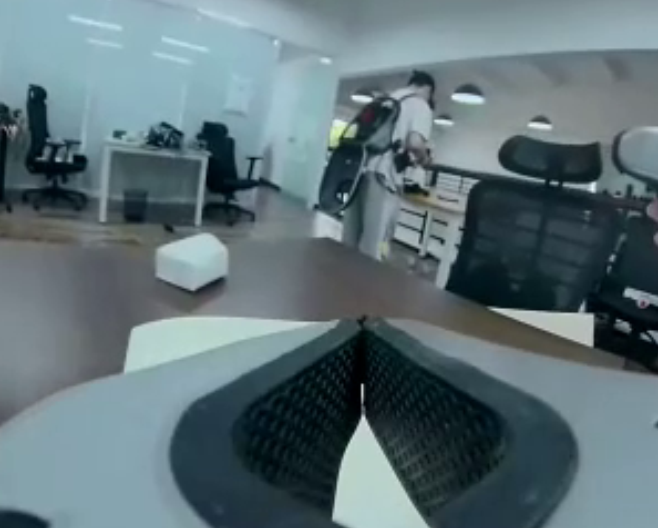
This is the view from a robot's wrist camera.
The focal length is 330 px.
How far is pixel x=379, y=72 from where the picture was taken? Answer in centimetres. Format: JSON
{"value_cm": 379.8}
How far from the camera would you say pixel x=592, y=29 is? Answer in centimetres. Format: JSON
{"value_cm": 172.9}
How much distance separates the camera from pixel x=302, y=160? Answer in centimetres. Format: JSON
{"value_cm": 525.6}
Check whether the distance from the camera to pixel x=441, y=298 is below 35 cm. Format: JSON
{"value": false}
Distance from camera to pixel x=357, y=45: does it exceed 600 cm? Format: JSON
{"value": false}
